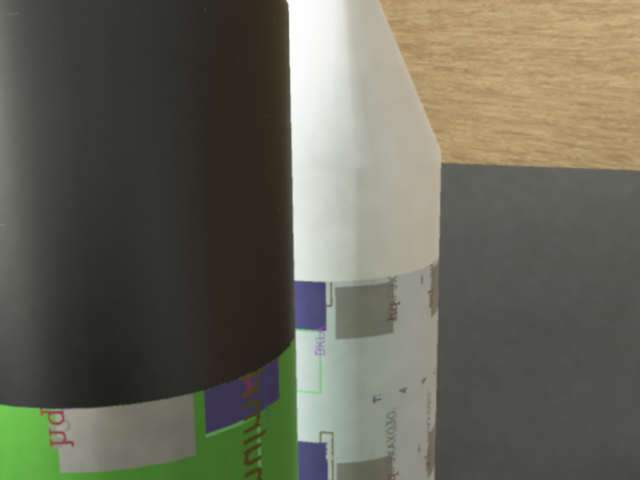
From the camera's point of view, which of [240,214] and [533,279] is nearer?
[240,214]

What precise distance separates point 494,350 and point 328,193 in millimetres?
396

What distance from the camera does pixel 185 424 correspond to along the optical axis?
18.3 centimetres

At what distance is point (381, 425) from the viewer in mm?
293

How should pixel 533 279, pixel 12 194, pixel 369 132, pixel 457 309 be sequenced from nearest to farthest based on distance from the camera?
pixel 12 194 < pixel 369 132 < pixel 457 309 < pixel 533 279

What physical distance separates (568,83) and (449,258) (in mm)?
2293

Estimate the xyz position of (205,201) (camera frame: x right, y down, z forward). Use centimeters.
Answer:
(-2.3, -0.8, 17.6)

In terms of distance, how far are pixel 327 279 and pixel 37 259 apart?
12.3 cm

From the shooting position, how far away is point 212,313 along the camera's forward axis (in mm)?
181

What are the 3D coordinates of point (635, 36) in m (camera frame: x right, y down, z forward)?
(0.974, -0.628, 2.747)

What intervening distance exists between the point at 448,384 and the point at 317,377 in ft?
1.010

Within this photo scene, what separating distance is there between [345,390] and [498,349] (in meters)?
0.373

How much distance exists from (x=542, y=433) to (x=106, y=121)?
40.4 cm

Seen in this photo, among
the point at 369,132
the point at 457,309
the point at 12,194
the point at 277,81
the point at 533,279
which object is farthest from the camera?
the point at 533,279

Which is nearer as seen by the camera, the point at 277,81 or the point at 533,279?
the point at 277,81

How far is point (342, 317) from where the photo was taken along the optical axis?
0.921 ft

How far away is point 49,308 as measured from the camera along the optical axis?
0.559ft

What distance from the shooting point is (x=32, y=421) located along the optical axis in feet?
0.579

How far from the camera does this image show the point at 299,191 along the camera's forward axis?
0.272 meters

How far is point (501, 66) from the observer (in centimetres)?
325.4

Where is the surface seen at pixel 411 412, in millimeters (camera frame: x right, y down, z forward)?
(31, 58, 300)

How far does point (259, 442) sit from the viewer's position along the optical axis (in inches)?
7.78

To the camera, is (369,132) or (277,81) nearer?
(277,81)
